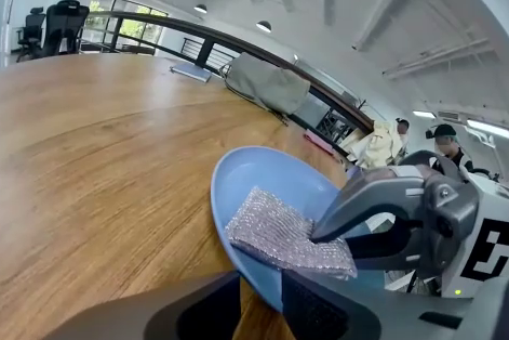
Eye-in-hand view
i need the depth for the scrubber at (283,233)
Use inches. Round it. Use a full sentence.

The scrubber at (283,233) lies at roughly 6 inches from the camera.

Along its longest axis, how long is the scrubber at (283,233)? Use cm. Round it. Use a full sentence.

A ruler laid along the scrubber at (283,233) would read about 11 centimeters.

